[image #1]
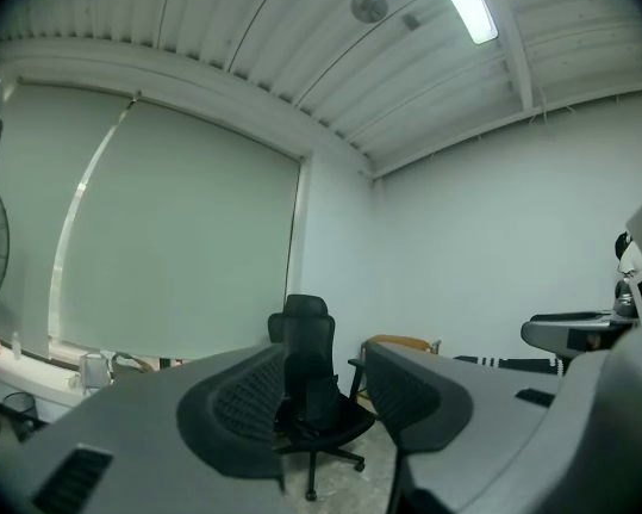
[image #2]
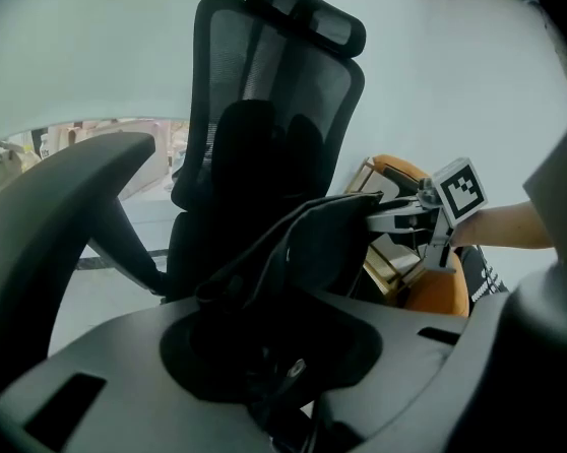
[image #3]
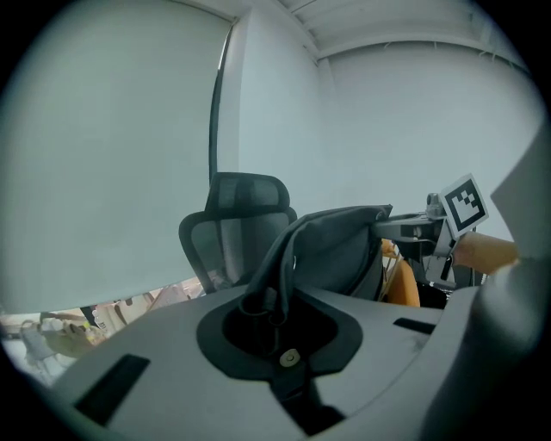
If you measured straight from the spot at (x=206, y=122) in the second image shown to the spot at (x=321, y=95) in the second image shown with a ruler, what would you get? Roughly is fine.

Approx. 0.4 m

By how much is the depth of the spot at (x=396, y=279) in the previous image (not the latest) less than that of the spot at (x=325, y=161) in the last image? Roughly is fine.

0.2 m

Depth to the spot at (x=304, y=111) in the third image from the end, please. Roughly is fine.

Approx. 1.7 m

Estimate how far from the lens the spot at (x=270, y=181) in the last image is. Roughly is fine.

Approx. 0.6 m

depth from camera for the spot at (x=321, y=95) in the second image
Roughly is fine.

Approx. 0.4 m

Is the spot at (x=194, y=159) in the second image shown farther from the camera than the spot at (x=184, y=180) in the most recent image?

No

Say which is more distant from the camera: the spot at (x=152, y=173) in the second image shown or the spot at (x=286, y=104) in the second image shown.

The spot at (x=152, y=173) in the second image shown

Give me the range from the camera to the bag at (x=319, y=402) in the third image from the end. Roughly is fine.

Approx. 0.9 m

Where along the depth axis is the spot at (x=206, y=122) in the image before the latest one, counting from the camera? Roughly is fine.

Approx. 0.3 m

